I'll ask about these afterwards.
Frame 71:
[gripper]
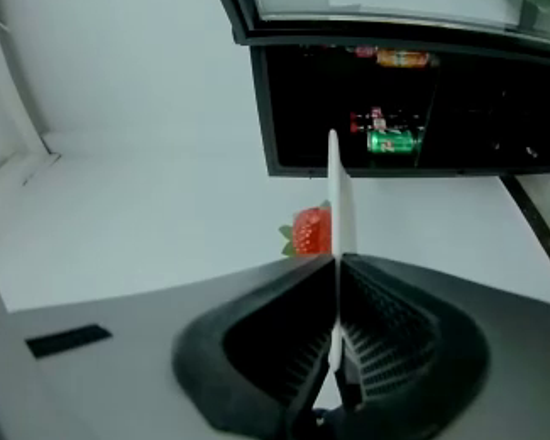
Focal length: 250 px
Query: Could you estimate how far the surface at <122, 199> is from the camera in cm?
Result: 114.9 cm
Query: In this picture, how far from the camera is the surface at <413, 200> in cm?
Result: 87.0 cm
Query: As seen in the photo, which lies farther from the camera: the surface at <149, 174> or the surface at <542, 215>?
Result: the surface at <149, 174>
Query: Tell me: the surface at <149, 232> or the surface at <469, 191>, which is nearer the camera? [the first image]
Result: the surface at <469, 191>
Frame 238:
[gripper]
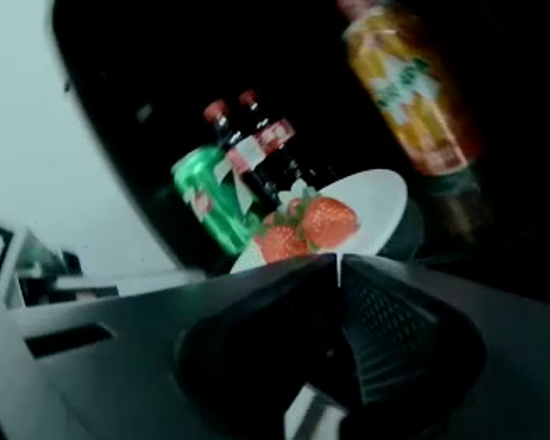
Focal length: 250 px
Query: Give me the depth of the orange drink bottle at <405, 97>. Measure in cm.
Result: 11.9 cm
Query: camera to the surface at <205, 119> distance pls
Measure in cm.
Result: 30.5 cm
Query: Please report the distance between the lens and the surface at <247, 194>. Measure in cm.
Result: 28.0 cm
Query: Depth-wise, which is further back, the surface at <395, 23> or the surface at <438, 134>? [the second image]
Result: the surface at <438, 134>
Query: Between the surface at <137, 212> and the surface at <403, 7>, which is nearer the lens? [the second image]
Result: the surface at <403, 7>
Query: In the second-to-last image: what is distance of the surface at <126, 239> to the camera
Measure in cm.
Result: 102.3 cm
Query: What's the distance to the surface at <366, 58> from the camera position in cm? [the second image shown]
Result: 12.0 cm
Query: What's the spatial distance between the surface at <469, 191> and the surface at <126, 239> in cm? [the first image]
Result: 136.1 cm
